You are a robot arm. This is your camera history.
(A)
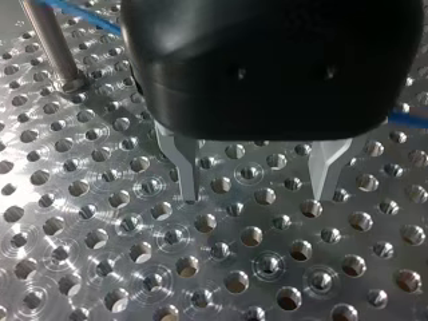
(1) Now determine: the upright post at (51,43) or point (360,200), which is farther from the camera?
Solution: upright post at (51,43)
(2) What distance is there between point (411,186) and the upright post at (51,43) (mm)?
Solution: 177
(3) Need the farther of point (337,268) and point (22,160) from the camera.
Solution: point (22,160)
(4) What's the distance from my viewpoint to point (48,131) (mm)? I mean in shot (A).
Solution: 207
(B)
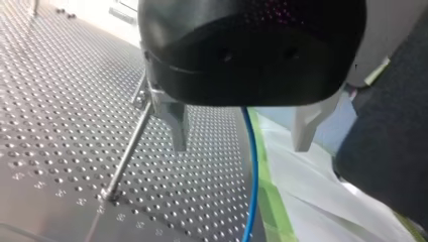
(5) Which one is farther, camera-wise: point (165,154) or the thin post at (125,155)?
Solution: point (165,154)
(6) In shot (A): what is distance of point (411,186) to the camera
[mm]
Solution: 172
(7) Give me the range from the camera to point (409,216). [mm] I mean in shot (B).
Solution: 756
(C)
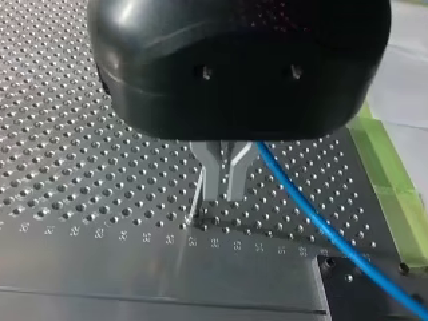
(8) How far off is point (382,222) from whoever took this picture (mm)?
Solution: 410
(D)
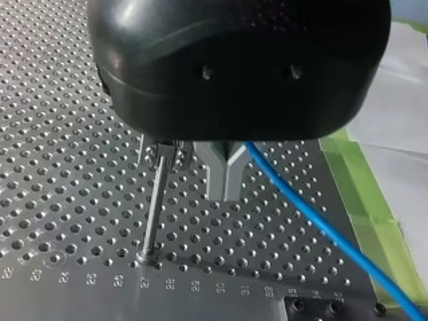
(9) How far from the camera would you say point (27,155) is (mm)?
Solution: 378
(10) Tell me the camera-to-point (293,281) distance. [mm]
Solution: 338
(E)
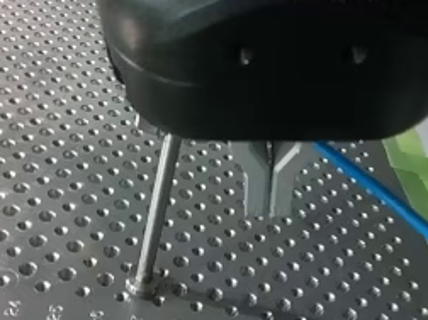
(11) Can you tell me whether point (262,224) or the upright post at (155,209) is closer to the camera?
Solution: upright post at (155,209)
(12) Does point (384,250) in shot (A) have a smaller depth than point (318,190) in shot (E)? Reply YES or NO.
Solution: YES.
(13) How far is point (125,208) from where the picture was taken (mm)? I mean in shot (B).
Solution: 313
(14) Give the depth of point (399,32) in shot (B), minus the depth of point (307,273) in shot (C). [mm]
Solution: 841
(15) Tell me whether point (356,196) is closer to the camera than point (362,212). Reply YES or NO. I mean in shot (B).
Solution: NO.
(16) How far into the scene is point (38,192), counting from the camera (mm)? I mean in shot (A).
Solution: 184
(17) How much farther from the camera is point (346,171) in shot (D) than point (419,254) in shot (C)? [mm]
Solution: 68
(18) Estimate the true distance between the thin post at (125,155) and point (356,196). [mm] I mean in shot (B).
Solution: 674
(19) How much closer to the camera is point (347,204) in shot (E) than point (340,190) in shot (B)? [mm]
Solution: 380
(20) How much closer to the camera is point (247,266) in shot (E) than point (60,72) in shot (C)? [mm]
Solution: 172
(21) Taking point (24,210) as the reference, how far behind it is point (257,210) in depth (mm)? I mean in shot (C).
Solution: 53
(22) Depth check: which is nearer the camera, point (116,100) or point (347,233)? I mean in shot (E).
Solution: point (347,233)
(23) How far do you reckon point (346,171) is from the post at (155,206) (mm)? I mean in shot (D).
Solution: 258
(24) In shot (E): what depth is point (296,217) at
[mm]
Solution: 352
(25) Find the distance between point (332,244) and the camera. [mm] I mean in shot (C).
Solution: 378
